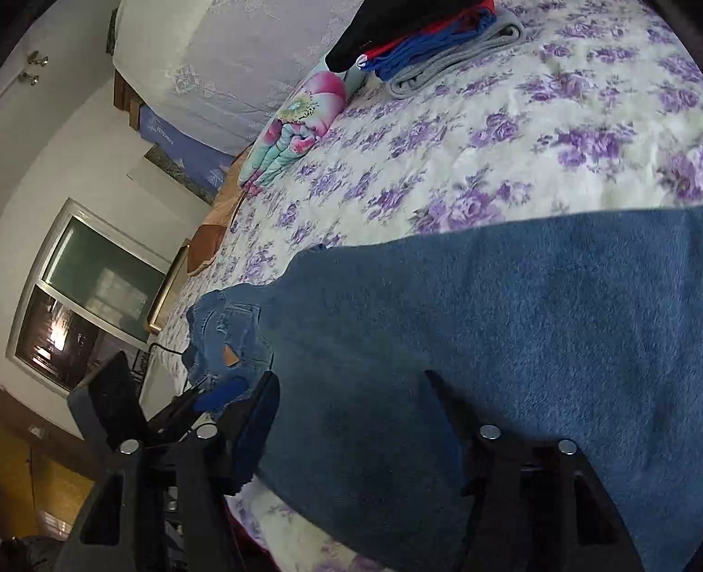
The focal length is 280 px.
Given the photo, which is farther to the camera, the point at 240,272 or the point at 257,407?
the point at 240,272

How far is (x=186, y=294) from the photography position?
0.897 meters

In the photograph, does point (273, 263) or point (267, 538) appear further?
point (273, 263)

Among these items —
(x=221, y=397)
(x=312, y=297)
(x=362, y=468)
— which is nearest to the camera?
(x=362, y=468)

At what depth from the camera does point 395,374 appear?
0.391 feet

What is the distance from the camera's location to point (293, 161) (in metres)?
0.611

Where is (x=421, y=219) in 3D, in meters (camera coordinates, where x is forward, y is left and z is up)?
(0.176, -0.045, 0.044)

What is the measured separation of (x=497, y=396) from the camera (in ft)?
0.273

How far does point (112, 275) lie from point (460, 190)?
2070mm

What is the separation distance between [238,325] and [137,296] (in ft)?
5.996

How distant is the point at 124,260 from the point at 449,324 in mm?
2056

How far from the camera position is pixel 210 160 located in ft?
4.473

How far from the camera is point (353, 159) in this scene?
13.67 inches

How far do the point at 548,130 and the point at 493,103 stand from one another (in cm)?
7.8

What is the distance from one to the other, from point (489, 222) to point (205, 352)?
30.7 cm

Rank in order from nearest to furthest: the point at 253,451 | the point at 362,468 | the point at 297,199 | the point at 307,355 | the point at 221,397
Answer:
the point at 253,451, the point at 362,468, the point at 307,355, the point at 221,397, the point at 297,199

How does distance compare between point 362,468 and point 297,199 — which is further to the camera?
point 297,199

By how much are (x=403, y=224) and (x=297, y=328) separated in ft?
0.332

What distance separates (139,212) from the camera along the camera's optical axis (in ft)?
4.668

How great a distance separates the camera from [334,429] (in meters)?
0.126

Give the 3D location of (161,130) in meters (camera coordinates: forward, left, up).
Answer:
(1.235, 1.147, 0.973)

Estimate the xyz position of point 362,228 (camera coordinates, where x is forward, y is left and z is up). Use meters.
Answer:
(0.234, -0.009, 0.048)

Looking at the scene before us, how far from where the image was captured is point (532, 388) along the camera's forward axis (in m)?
0.076
